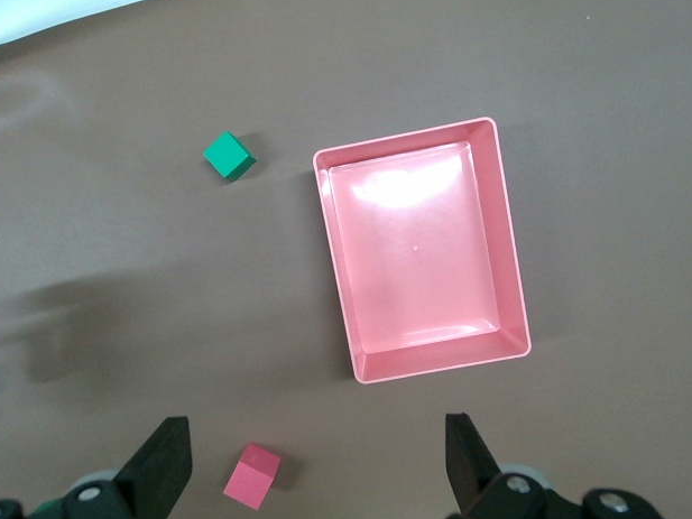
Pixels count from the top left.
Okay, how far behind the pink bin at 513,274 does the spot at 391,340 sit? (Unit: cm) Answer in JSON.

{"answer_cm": 9.7}

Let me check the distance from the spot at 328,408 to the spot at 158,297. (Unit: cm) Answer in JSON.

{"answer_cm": 32.7}

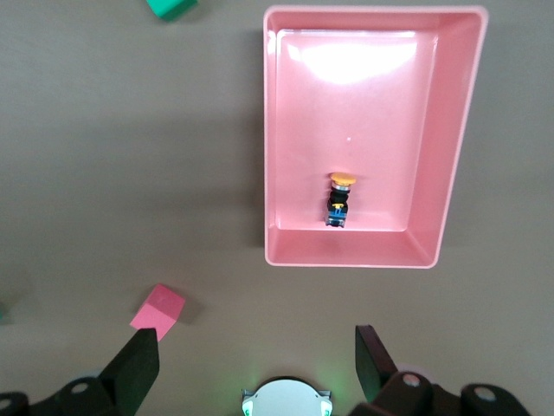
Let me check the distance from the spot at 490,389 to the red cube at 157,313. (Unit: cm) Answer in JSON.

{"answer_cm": 55.4}

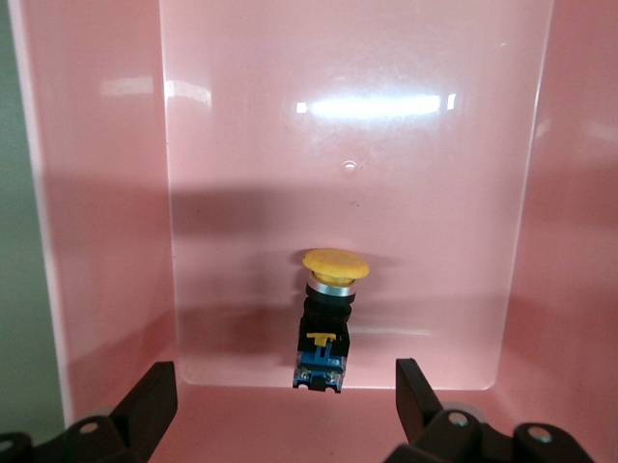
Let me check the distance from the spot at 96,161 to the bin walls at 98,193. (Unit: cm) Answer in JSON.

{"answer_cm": 1.4}

